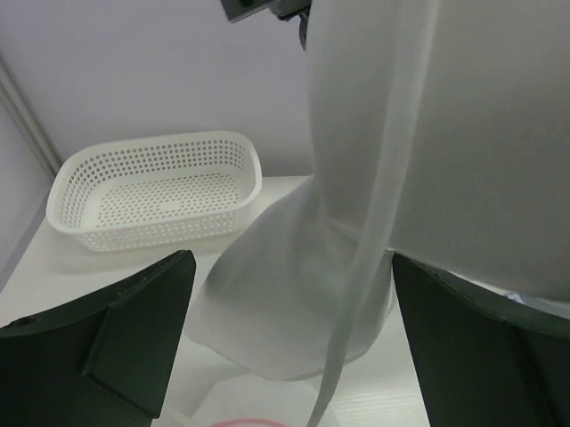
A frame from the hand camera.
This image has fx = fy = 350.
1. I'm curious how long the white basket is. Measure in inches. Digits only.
14.0
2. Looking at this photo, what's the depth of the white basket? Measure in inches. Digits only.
27.8
